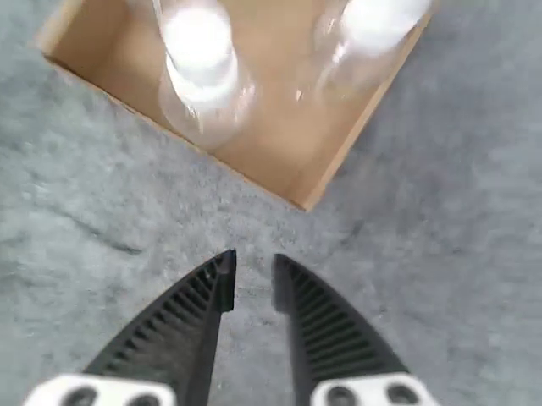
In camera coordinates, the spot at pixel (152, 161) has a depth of twenty-four centimetres.
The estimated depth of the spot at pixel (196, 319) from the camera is ten centimetres.
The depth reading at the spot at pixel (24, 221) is twenty-three centimetres.
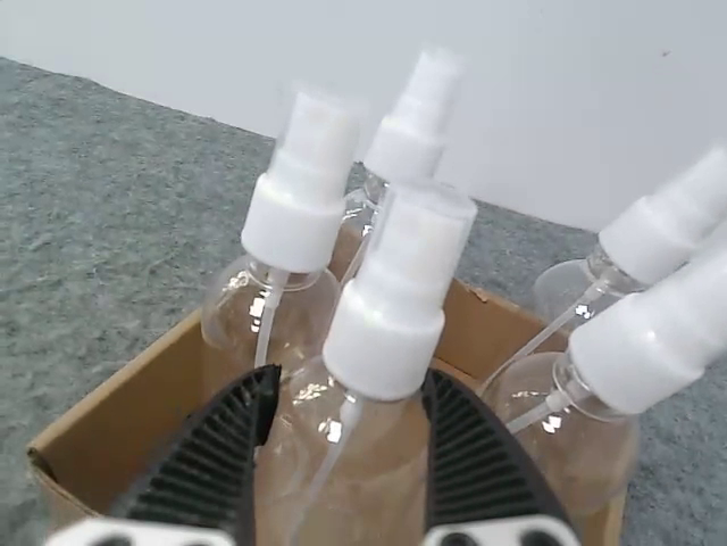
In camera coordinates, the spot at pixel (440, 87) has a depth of fifteen centimetres.
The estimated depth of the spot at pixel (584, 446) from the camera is thirteen centimetres.
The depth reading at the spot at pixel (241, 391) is eleven centimetres.
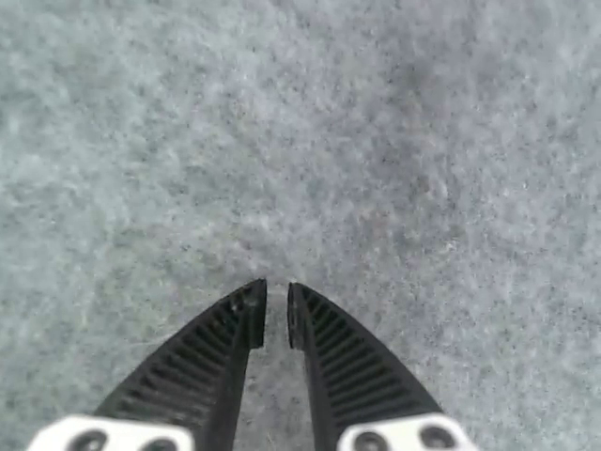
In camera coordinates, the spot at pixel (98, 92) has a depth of twelve centimetres.
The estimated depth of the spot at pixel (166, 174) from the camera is thirteen centimetres.
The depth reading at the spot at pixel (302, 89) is fourteen centimetres.
